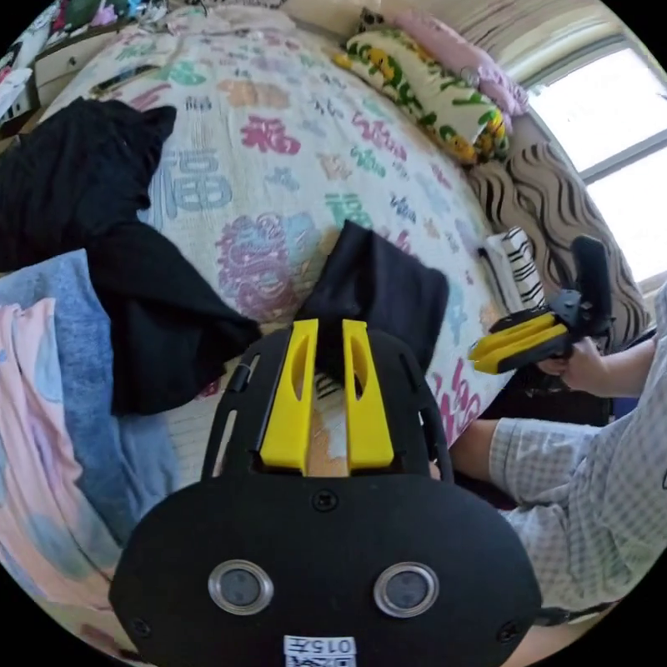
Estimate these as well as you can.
Input: Any idea how far the surface at 454,414 is from the surface at 142,446 (cm)? Roughly is fine.
Output: It's about 51 cm.
Input: Range to the surface at 203,180 (cm)? Roughly is fine.
Output: I'd estimate 26 cm.
Input: Is the surface at 142,446 or the surface at 307,281 the nearer one?
Output: The surface at 142,446 is nearer.
Input: please estimate depth for the surface at 128,326
In cm, please. Roughly is fine.
Output: Estimated at 16 cm.
Input: Work out whether the surface at 267,186 or the surface at 454,414 is the more distant one.
Output: The surface at 454,414 sits farther back.
